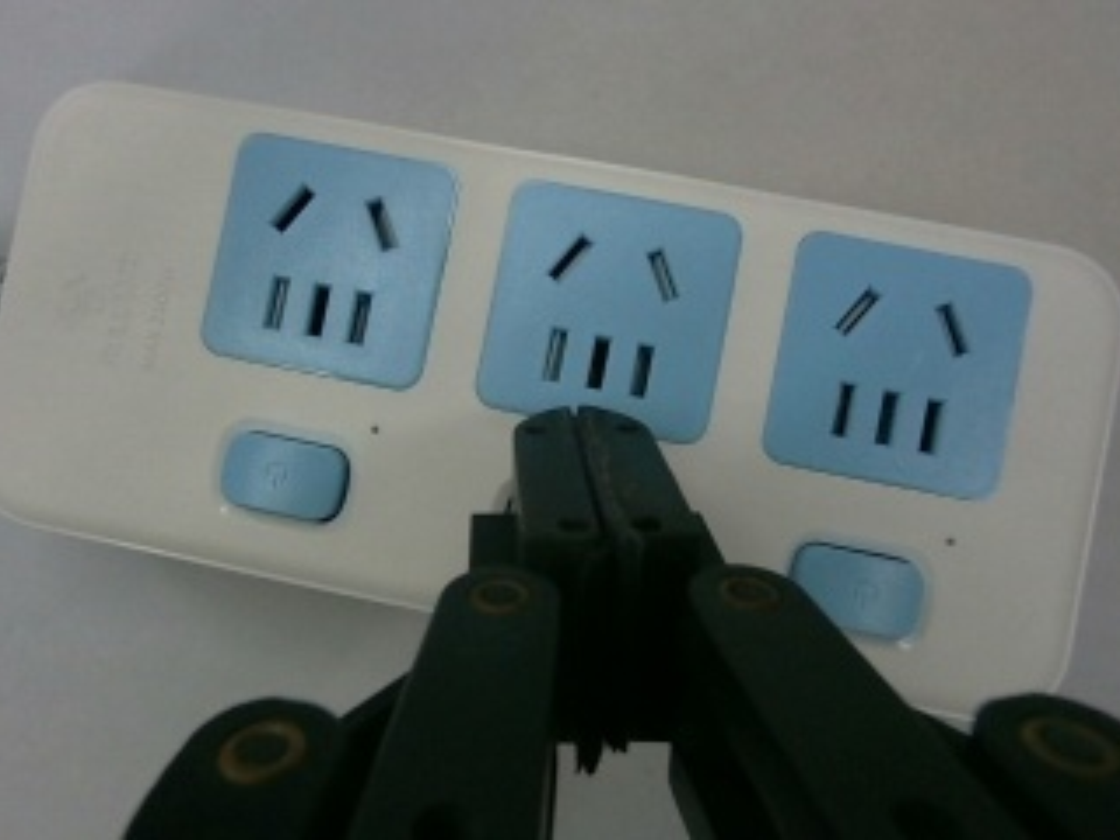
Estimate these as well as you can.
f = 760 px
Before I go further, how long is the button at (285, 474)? 1.8 cm
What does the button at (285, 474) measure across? 1.1 cm
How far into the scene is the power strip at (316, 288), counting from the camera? 11.6 cm
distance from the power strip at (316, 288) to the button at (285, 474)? 2.8 cm
